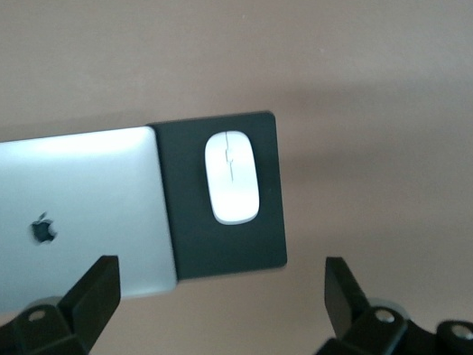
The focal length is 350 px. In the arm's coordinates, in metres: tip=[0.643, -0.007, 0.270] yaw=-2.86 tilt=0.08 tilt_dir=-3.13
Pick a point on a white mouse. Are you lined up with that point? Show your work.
White mouse: at (229, 161)
Going straight down, the gripper lands at: (219, 170)
Gap right in the picture ≈ 0.012 m
Gap up in the picture ≈ 0.011 m
Picture right, in the arm's axes = (cos(yaw), sin(yaw)) = (cos(-2.86), sin(-2.86)) = (-0.961, -0.278)
Picture up, in the arm's axes = (-sin(yaw), cos(yaw)) = (0.278, -0.961)
Move = gap right * picture right + gap up * picture up = 0.012 * (-0.961, -0.278) + 0.011 * (0.278, -0.961) = (-0.008, -0.014) m
New position = tip + move = (0.643, -0.007) + (-0.008, -0.014) = (0.635, -0.021) m
Length of the move = sqrt((-0.008)^2 + (-0.014)^2) = 0.016 m
Lined up (within 0.02 m)? 0.016 < 0.02, so yes
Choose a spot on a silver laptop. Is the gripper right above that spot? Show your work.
Silver laptop: at (43, 206)
Going straight down, the gripper lands at: (219, 170)
Gap right in the picture ≈ -0.211 m
Gap up in the picture ≈ -0.037 m
Picture right, in the arm's axes = (cos(yaw), sin(yaw)) = (cos(-2.86), sin(-2.86)) = (-0.961, -0.278)
Picture up, in the arm's axes = (-sin(yaw), cos(yaw)) = (0.278, -0.961)
Move = gap right * picture right + gap up * picture up = -0.211 * (-0.961, -0.278) + (-0.037) * (0.278, -0.961) = (0.192, 0.094) m
New position = tip + move = (0.643, -0.007) + (0.192, 0.094) = (0.835, 0.087) m
Length of the move = sqrt(0.192^2 + 0.094^2) = 0.214 m
Lined up (within 0.02 m)? 0.214 >= 0.02, so no
